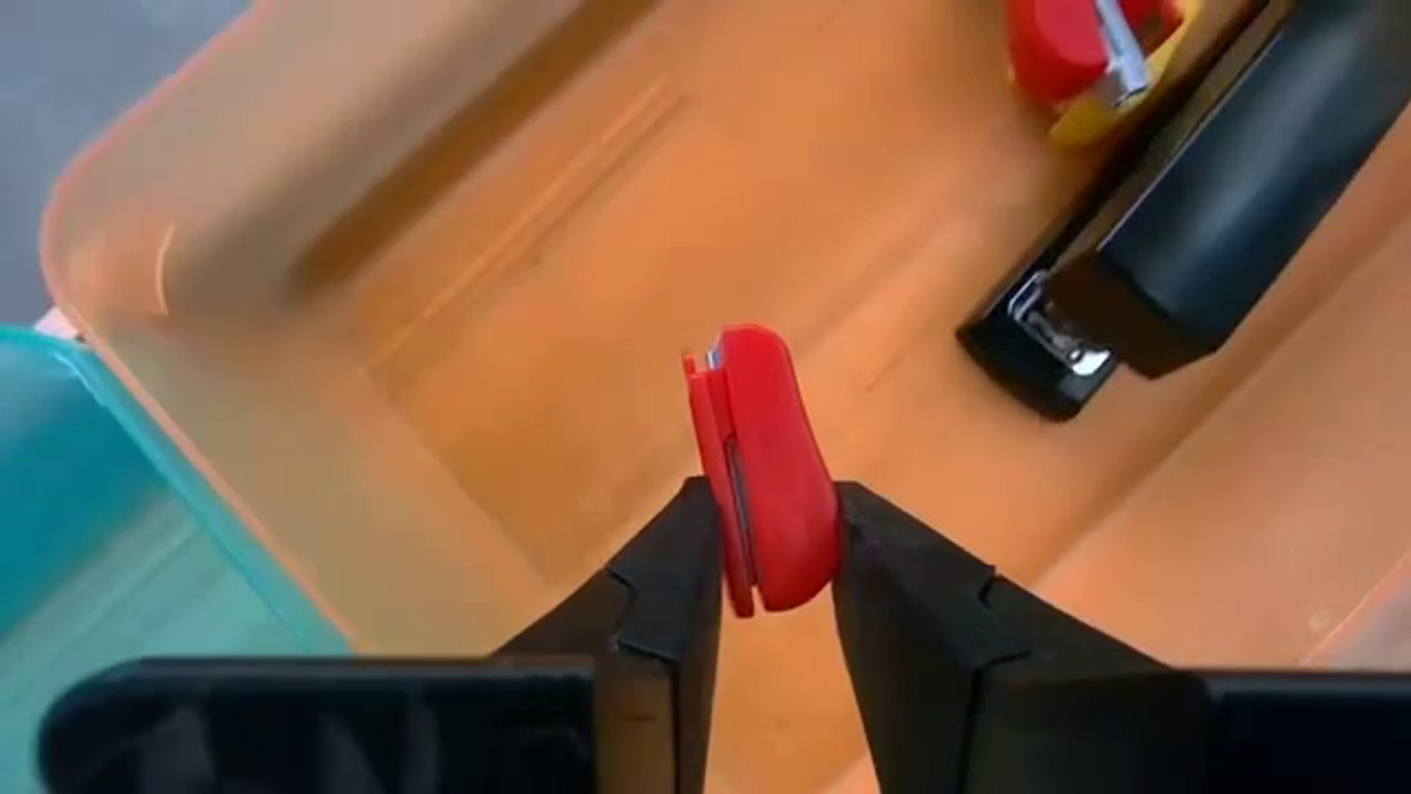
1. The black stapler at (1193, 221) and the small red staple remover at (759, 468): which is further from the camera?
black stapler
